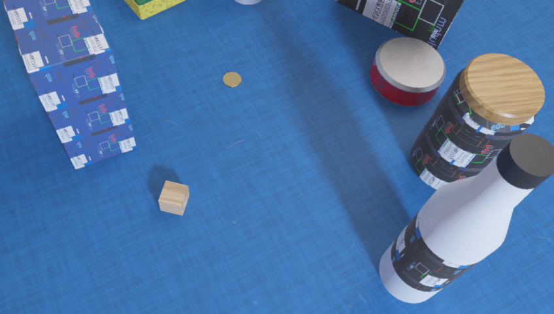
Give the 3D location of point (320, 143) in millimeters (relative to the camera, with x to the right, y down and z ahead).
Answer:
(49, -15, 565)

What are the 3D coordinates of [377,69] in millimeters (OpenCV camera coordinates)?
(118, -102, 588)

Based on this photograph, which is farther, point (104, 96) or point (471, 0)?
point (471, 0)

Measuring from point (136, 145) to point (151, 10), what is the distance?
19.4 centimetres

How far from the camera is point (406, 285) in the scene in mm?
453

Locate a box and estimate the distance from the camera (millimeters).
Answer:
[73, 76], 411 millimeters

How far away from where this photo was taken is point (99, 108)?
45.9 centimetres

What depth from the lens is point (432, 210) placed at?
1.232ft

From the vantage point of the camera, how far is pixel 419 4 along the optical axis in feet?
2.019

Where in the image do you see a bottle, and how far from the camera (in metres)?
[464,221], 0.351 metres

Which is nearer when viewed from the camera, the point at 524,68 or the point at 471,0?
the point at 524,68

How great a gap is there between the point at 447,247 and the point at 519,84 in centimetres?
17.4

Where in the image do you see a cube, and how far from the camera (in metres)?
(174, 197), 0.489 metres

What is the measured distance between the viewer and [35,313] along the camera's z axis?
44.5cm

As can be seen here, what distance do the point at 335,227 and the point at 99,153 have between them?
9.95 inches

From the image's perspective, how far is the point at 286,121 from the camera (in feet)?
1.888

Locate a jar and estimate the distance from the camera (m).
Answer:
(477, 118), 0.442 m

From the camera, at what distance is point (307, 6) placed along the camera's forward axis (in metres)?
0.672

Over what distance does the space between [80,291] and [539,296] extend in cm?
44.2

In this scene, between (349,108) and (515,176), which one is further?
(349,108)

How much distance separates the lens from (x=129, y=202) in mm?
507
